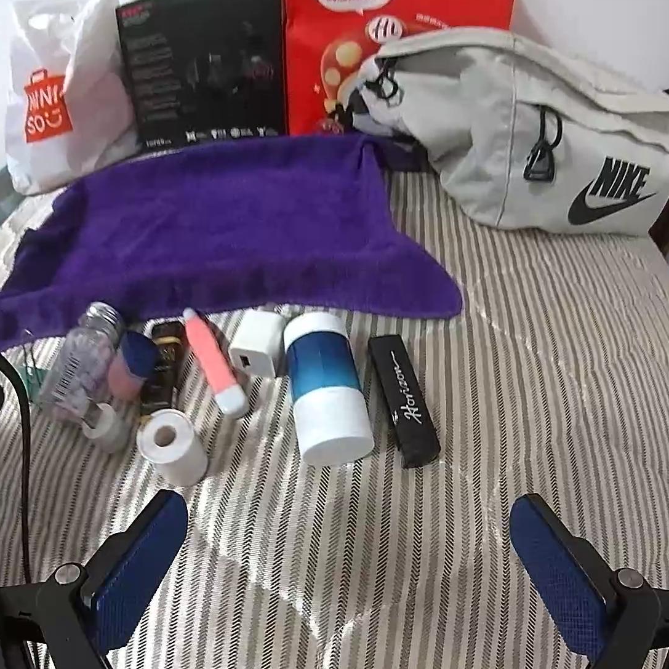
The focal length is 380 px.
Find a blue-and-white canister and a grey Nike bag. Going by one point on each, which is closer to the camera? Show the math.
Blue-and-white canister: pixel (333, 426), depth ≈ 16.5 cm
Grey Nike bag: pixel (534, 136), depth ≈ 22.2 cm
Depths: 16.5 < 22.2
Answer: blue-and-white canister
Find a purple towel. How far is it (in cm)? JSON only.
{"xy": [254, 223], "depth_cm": 29.0}
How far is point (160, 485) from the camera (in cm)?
17.8
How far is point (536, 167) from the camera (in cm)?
23.7
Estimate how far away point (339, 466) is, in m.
0.191
